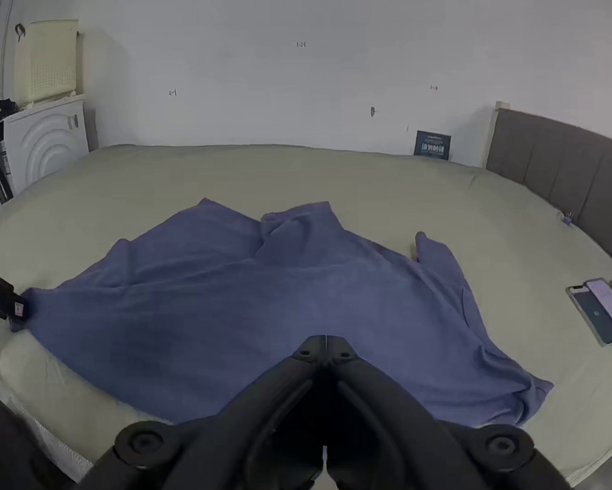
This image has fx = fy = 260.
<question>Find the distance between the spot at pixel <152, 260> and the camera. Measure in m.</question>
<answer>0.372 m</answer>
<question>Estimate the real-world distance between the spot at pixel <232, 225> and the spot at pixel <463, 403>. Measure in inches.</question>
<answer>17.3 in</answer>
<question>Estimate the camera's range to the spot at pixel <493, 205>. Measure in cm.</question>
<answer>58.4 cm</answer>
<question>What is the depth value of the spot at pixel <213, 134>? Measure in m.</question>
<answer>1.129 m</answer>
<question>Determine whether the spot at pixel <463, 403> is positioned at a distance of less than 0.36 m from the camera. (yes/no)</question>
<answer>yes</answer>
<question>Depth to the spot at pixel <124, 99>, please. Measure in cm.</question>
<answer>105.6 cm</answer>
